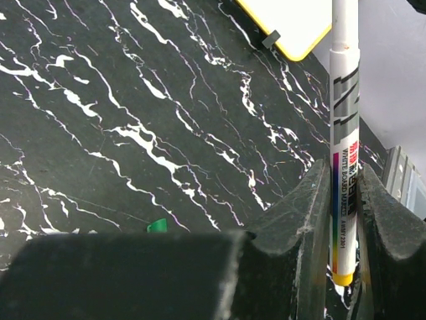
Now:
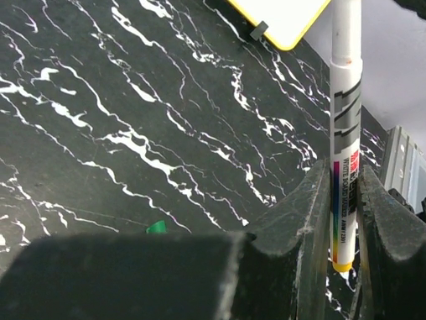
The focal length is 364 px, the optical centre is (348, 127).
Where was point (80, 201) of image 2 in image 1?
[83, 191]
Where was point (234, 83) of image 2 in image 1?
[243, 88]
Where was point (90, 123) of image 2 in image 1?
[99, 114]
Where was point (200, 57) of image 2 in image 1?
[212, 60]
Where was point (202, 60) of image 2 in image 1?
[213, 63]
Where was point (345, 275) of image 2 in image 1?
[342, 291]
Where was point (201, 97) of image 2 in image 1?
[210, 98]
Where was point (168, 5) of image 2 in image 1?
[185, 6]
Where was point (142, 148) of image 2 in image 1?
[149, 143]
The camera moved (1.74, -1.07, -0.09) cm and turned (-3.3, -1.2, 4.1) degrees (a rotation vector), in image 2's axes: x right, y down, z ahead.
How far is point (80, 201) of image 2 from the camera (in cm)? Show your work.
Same point in image 1: (83, 191)
Lens distortion: too large to triangulate
Depth by eye ≈ 27.6 cm
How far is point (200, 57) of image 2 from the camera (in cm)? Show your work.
Same point in image 1: (212, 60)
Lens distortion: small
Without the rotation = (212, 60) rotated by (3.3, 1.2, -4.1) degrees = (214, 48)
Shift in x = 214 - 200 = 14 px
Pixels from centre = 214 - 348 = -134 px
Depth = (focal length · move right - pixels from centre · move ahead) / shift = (364 · 1.74 - (-134) · (-0.09)) / 14 = (633.36 - 12.06) / 14 = 621.3 / 14 = 44.4 cm
